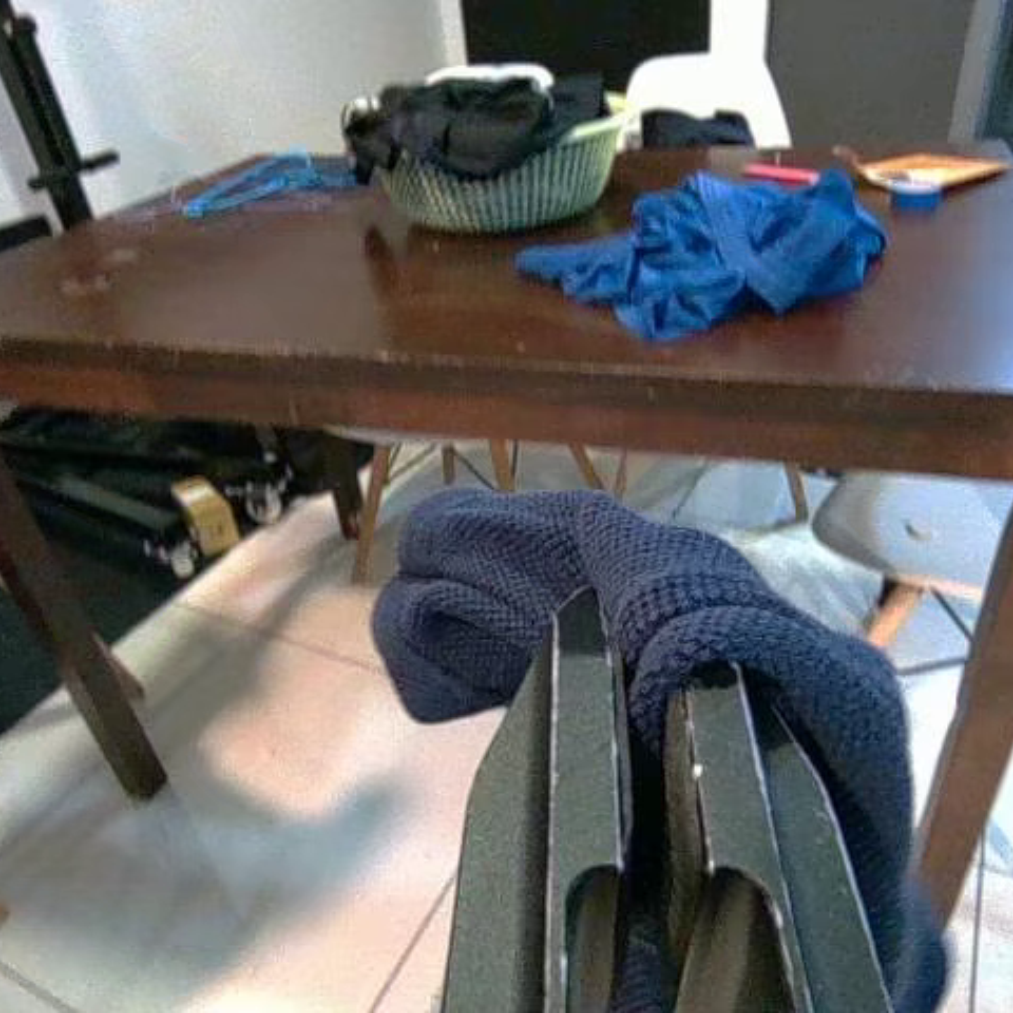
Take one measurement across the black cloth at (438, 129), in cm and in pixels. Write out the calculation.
Real size ≈ 21.4 cm
Edges: (344, 134), (578, 123)
Size in the image = √((578 - 344)² + (134 - 123)²) = 234 px
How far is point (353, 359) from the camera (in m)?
0.578
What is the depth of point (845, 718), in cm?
8.4
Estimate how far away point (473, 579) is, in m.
0.131
